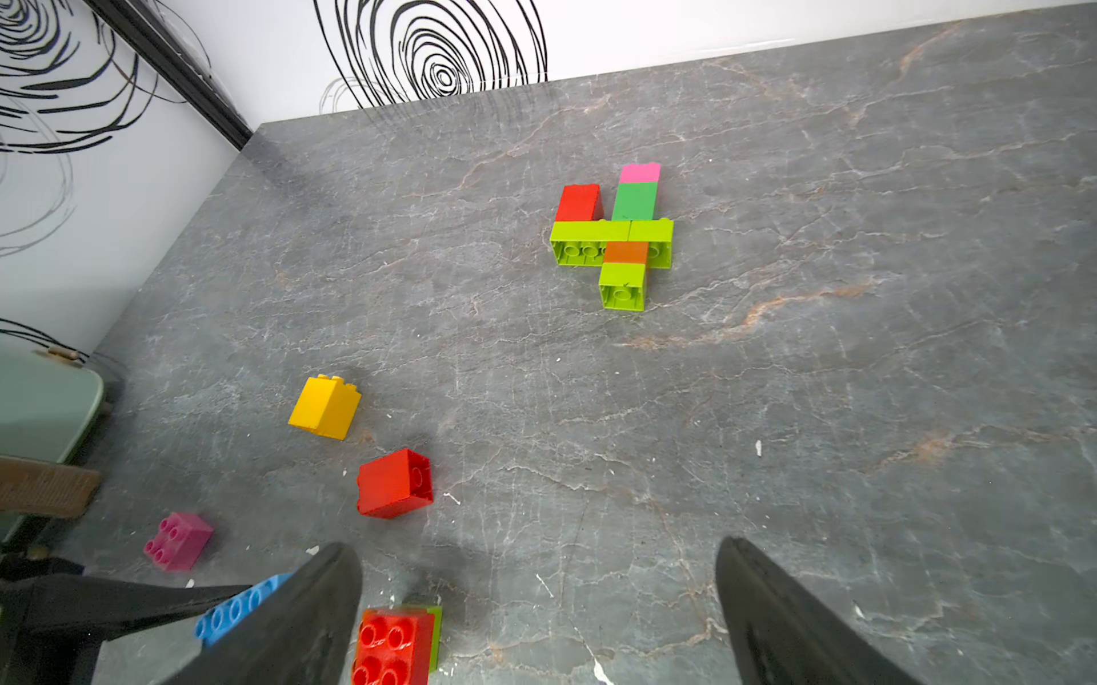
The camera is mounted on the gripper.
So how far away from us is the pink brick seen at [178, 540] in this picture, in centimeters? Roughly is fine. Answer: 30 centimeters
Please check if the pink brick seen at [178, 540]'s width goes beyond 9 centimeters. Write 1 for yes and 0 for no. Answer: 0
